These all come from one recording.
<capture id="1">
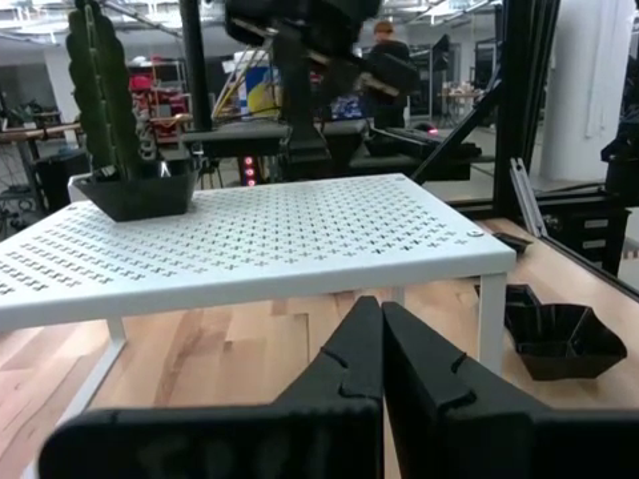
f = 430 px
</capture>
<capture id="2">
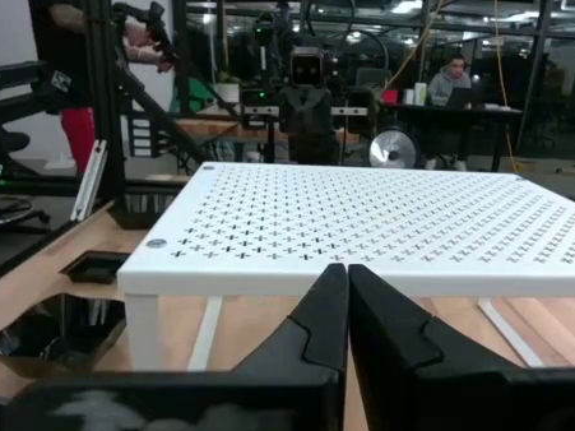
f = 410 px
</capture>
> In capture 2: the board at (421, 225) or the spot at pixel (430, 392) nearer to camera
the spot at pixel (430, 392)
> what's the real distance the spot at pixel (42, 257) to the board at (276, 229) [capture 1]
It's about 14.5 cm.
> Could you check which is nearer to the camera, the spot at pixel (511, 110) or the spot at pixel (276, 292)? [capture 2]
Going with the spot at pixel (276, 292).
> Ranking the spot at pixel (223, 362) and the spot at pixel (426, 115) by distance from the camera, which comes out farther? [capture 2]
The more distant is the spot at pixel (426, 115).
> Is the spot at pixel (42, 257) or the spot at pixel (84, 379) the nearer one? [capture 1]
The spot at pixel (42, 257) is in front.
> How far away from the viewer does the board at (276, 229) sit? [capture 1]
Roughly 29.4 cm.
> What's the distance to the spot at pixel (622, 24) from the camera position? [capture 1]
It's 296.3 cm away.
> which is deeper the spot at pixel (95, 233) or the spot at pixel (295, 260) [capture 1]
the spot at pixel (95, 233)
